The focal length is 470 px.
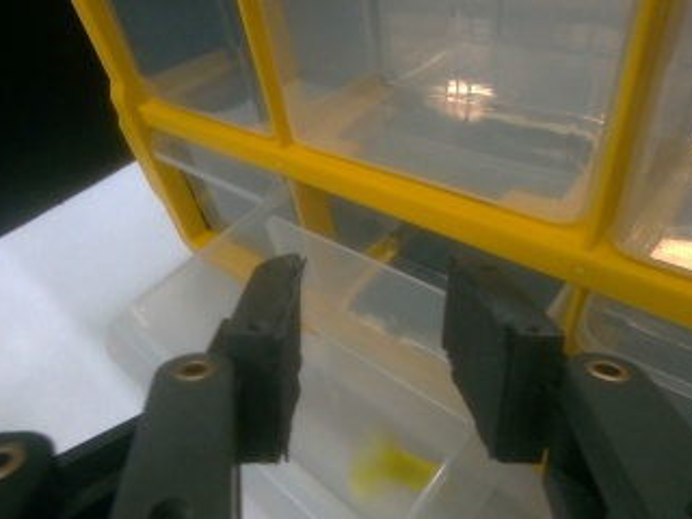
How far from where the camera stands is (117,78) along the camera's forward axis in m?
0.244

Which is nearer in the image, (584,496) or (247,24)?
(584,496)

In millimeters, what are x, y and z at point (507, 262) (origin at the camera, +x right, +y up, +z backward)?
(51, -1, -152)

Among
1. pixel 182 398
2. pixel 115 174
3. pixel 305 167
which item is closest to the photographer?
pixel 182 398

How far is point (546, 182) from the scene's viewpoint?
13.2 centimetres

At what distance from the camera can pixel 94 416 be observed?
25.4cm

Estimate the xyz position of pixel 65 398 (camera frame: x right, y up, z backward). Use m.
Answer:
(-0.162, -0.081, -0.265)

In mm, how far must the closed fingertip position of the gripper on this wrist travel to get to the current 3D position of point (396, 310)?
70

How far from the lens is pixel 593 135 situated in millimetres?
116

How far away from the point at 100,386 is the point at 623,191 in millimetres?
275

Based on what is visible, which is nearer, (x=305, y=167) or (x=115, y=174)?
(x=305, y=167)

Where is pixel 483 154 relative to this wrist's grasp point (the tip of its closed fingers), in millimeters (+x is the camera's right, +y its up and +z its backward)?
(35, 38, -28)

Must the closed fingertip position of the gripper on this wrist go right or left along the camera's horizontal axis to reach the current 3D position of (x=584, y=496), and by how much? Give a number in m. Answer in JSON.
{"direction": "right", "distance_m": 0.029}

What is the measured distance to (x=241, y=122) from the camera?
0.213 metres

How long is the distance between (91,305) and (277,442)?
295mm

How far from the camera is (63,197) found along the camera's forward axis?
0.432 metres

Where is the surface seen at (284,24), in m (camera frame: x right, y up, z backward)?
(-0.022, 0.082, -0.162)

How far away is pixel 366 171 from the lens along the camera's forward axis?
6.81 inches

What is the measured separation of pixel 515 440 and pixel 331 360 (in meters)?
0.180

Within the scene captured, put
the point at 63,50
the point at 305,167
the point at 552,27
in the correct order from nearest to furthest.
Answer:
the point at 552,27 → the point at 305,167 → the point at 63,50

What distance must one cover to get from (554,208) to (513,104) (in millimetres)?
31

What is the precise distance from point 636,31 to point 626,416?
0.252ft

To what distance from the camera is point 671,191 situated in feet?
0.366

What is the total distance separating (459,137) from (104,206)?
1.204ft

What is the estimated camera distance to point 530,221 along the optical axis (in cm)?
13.8

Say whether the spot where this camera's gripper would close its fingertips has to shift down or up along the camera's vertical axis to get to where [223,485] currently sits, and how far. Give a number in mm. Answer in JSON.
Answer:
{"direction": "down", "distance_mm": 17}
